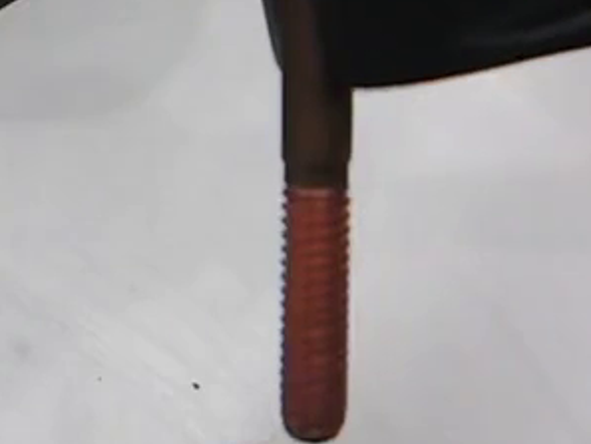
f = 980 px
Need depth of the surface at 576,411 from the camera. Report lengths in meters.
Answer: 0.448m
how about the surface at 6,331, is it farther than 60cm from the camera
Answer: no
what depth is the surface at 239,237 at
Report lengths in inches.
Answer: 19.2in
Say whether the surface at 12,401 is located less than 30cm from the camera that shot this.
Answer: no
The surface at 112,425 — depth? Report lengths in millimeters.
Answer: 390mm
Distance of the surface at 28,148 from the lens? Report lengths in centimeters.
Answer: 50.5cm
